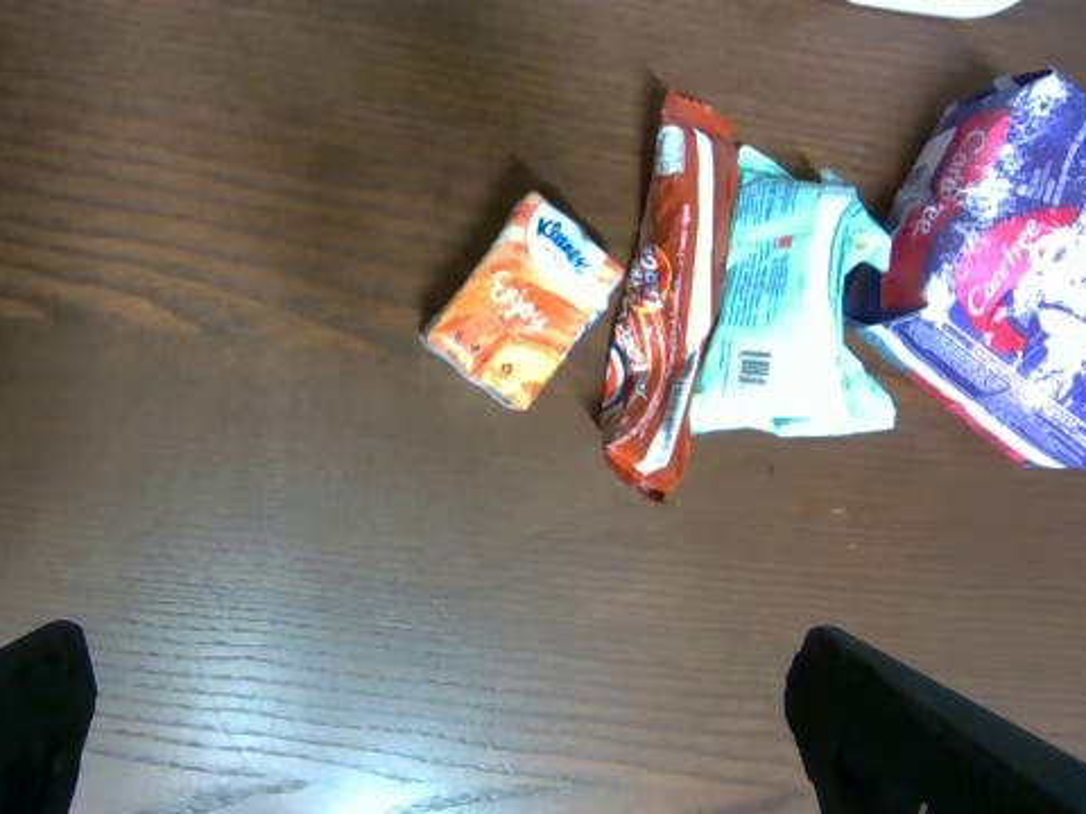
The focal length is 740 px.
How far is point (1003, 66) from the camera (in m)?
0.350
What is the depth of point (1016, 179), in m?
0.283
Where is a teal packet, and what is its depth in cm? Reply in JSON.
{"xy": [783, 385], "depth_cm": 29.4}
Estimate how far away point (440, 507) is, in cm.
31.3
